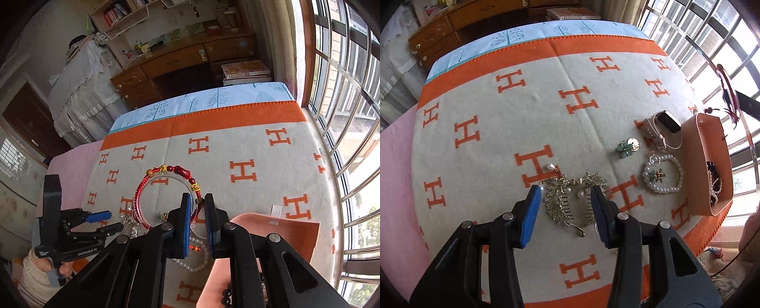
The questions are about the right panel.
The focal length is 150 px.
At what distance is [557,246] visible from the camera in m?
0.145

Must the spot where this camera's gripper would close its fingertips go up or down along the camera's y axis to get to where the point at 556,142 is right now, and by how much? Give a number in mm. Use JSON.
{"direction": "up", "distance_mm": 42}

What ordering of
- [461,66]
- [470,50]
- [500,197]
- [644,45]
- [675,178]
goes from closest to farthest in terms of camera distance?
[500,197] → [675,178] → [461,66] → [470,50] → [644,45]

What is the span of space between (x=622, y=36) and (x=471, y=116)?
40.5cm

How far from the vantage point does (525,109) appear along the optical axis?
0.195 metres

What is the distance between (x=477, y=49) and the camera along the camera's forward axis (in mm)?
243

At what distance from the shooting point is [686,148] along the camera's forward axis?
185mm

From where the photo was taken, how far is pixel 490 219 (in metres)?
0.148

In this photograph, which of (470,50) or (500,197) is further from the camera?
(470,50)

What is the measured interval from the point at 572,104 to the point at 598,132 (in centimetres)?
5.5

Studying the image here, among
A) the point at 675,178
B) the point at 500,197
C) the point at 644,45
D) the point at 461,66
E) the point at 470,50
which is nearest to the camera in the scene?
the point at 500,197

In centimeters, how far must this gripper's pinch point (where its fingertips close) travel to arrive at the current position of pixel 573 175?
4.3

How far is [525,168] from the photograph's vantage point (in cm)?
17.1

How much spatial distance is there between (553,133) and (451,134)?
163 millimetres

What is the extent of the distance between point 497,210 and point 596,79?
0.802ft

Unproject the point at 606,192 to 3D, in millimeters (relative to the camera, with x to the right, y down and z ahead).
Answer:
(49, 54, 168)

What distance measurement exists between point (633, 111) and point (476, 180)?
24.8 centimetres

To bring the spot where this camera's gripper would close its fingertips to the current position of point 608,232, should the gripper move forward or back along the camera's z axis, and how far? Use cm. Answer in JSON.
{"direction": "back", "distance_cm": 6.2}

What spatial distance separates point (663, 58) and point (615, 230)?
435 millimetres

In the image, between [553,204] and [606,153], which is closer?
[553,204]

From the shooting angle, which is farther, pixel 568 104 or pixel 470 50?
pixel 470 50

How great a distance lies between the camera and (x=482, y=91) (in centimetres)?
20.2

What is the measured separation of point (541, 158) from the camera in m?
0.176

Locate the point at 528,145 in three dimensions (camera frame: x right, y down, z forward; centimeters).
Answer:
(-4.8, -0.4, 18.0)

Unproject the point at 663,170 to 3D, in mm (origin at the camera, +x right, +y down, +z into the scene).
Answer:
(145, 33, 182)

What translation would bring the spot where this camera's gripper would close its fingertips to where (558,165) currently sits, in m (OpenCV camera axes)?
(-0.010, -0.015, 0.045)

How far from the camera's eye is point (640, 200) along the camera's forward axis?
167 mm
